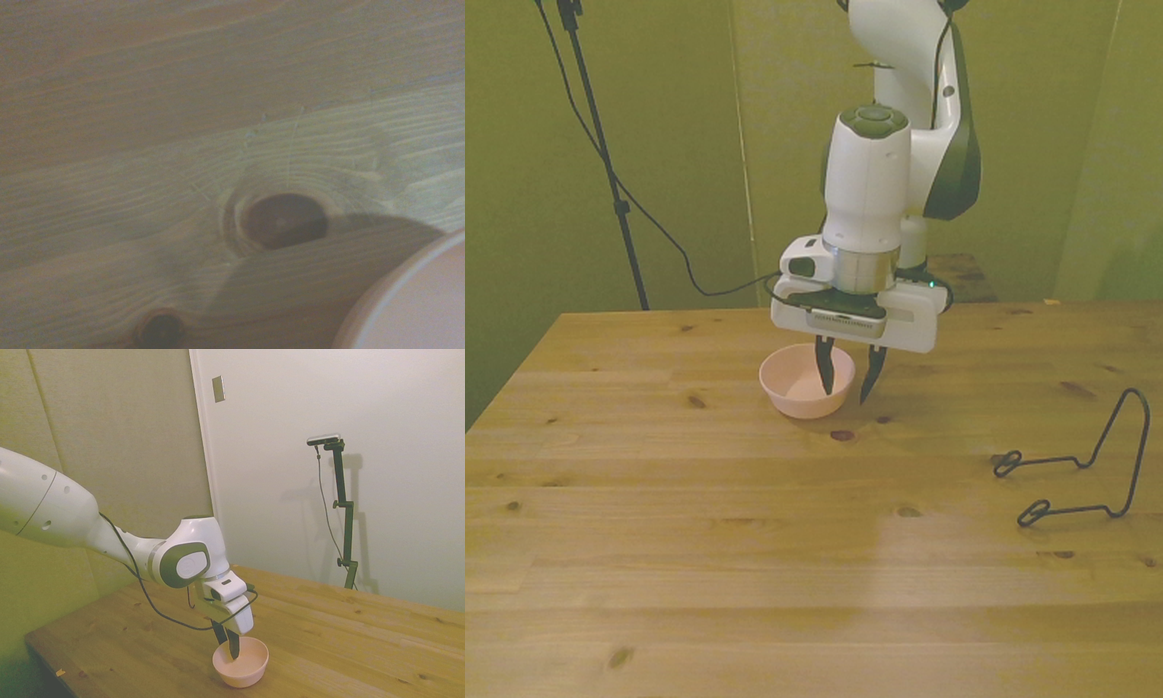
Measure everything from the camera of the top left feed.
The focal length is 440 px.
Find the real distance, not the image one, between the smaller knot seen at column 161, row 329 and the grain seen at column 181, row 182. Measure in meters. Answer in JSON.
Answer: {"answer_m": 0.052}
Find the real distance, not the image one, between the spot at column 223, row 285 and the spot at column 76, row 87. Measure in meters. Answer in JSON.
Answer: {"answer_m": 0.089}
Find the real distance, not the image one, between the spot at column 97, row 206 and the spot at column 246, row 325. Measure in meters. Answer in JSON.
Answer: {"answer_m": 0.068}
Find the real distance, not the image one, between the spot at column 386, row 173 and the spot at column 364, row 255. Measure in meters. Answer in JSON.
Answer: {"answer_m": 0.033}
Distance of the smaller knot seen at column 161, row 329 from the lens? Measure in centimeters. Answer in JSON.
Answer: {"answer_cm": 15.5}
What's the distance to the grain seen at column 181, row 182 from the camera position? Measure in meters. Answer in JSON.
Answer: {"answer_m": 0.161}
